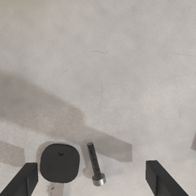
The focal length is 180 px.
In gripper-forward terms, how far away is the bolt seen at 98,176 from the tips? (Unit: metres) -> around 0.005 metres
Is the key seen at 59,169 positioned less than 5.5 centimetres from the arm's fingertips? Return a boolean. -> true
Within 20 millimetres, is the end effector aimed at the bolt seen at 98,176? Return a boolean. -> true
